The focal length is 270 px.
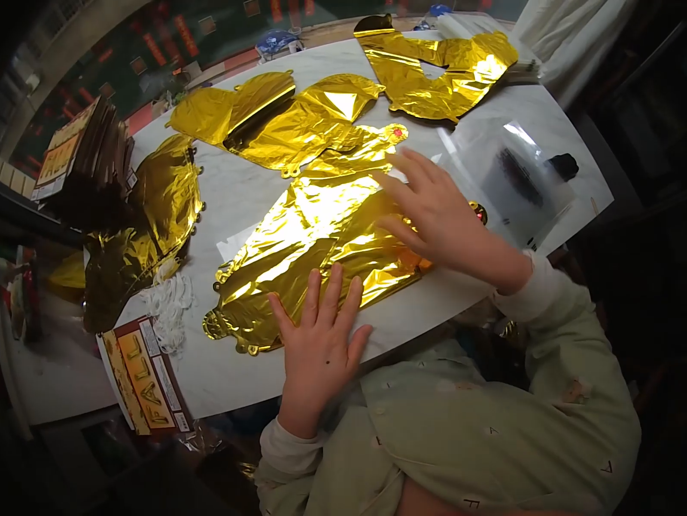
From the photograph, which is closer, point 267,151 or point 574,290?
point 574,290

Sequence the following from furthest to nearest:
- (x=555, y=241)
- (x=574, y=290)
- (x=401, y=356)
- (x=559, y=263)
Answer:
1. (x=559, y=263)
2. (x=401, y=356)
3. (x=555, y=241)
4. (x=574, y=290)

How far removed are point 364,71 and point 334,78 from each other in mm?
61

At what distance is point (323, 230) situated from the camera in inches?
14.45

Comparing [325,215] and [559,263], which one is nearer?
[325,215]

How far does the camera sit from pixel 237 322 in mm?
345

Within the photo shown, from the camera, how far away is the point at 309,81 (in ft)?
1.39

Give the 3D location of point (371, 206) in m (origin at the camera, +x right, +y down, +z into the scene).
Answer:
(0.039, -0.074, 0.374)

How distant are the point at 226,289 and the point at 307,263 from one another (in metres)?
0.12

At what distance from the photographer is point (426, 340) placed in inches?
20.24

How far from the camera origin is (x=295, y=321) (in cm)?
34.9

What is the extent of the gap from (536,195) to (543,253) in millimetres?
111

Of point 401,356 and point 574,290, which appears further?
point 401,356

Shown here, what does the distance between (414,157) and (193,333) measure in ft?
1.30

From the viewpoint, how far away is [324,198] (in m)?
0.38

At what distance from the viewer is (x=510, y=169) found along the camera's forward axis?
1.266ft

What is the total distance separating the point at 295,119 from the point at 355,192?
17.5cm

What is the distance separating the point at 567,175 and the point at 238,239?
628 mm

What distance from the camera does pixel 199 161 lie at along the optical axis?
0.40 meters

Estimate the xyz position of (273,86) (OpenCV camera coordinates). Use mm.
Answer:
(-143, -325, 419)

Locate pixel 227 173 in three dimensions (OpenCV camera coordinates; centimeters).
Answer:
(-19.2, -13.5, 38.8)

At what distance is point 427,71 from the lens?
0.42m

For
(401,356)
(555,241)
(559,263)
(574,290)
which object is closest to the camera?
(574,290)
